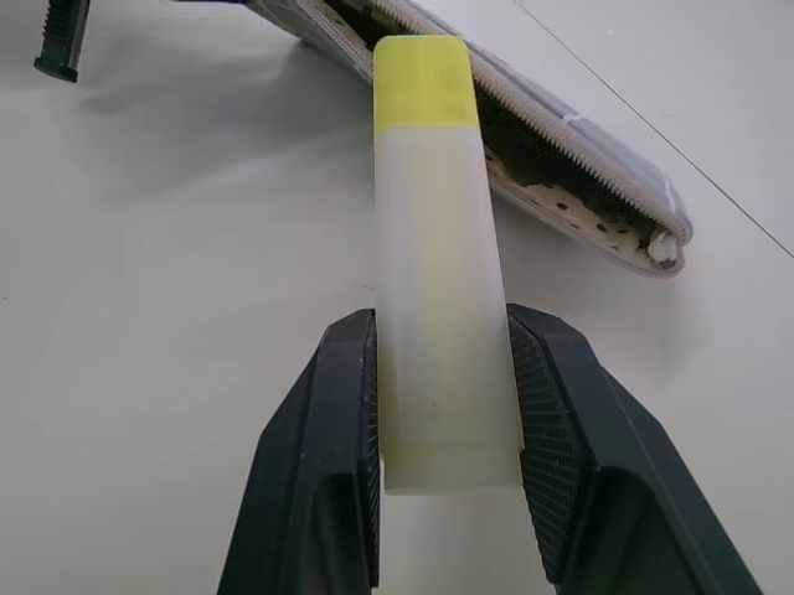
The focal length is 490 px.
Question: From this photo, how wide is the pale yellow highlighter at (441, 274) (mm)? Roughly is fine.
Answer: About 23 mm.

